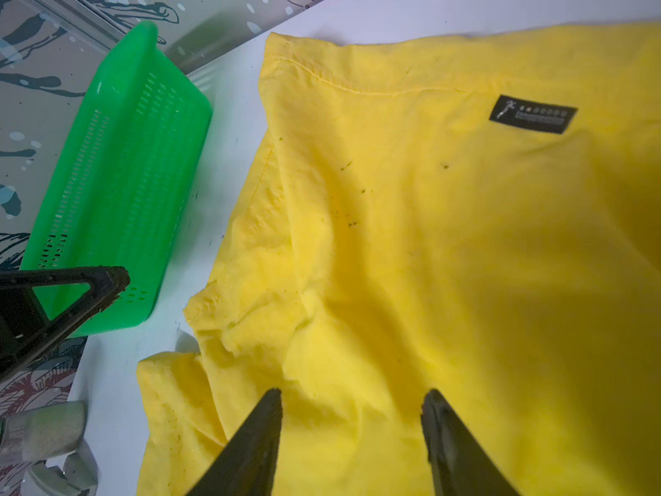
the black label depth ... 5.9 inches
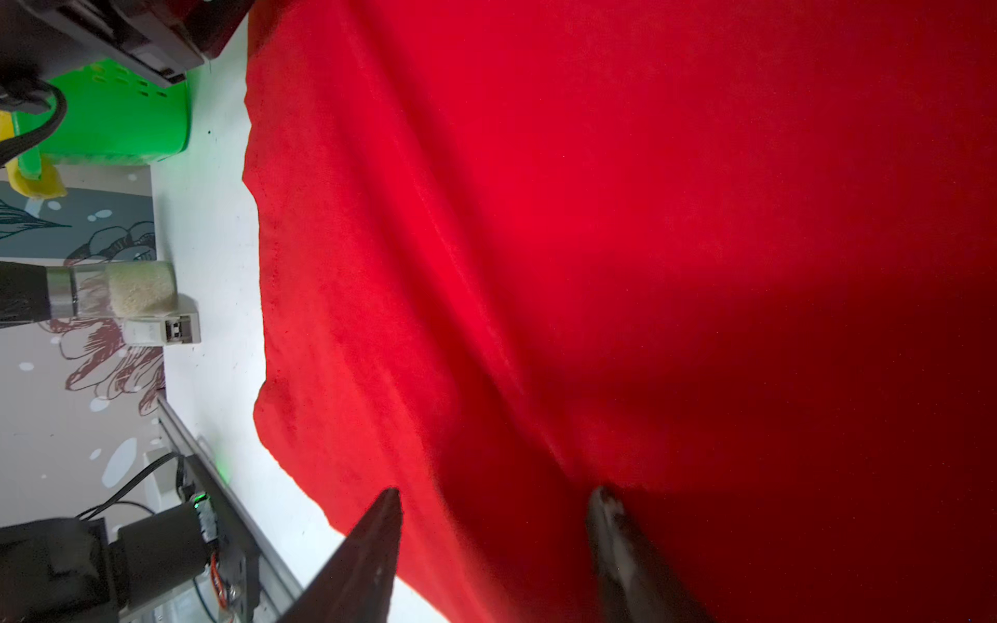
the red cloth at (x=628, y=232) depth ... 3.2 inches
